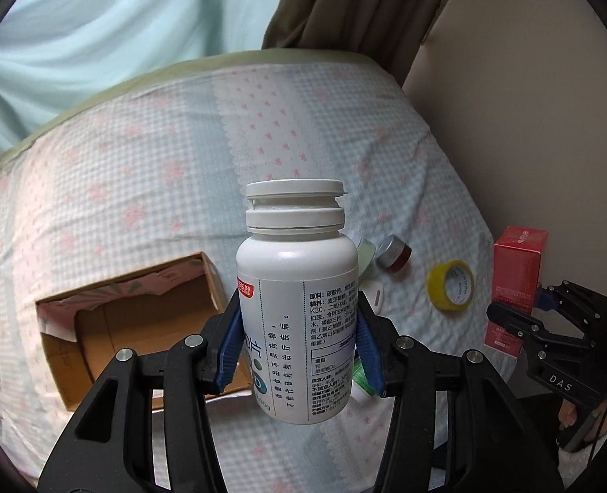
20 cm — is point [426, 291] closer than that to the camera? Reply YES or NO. NO
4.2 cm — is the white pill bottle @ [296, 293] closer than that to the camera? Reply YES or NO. NO
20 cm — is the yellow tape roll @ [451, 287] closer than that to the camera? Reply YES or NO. NO
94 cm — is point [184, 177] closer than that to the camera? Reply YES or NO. YES
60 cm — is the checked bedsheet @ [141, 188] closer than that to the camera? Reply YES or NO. YES
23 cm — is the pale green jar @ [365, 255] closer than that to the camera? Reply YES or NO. NO
